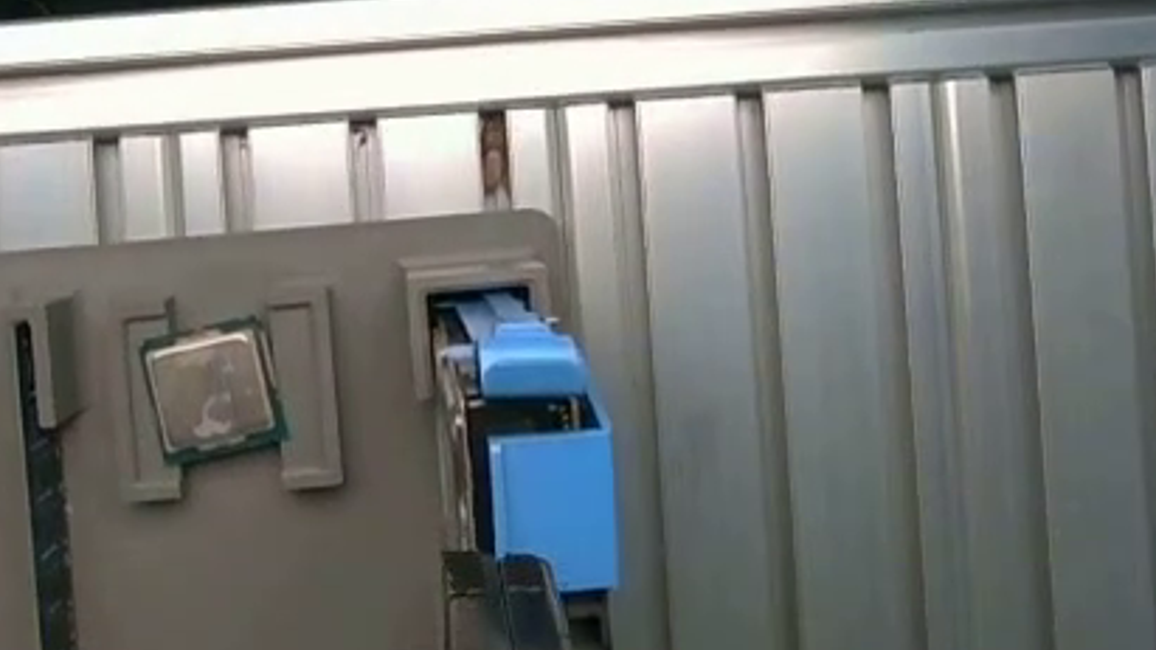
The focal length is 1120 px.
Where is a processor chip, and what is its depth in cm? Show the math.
Location: (212, 381)
Endpoints: (200, 329), (227, 450)
Span in the image = √((227 − 200)² + (450 − 329)²) = 124 px
True span ≈ 3.6 cm
Depth = focal length × true span / span in the image = 1120 × 3.6 / 124 = 32.5 cm
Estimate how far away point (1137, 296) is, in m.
0.343
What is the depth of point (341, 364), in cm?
33.3
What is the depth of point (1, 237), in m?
0.342
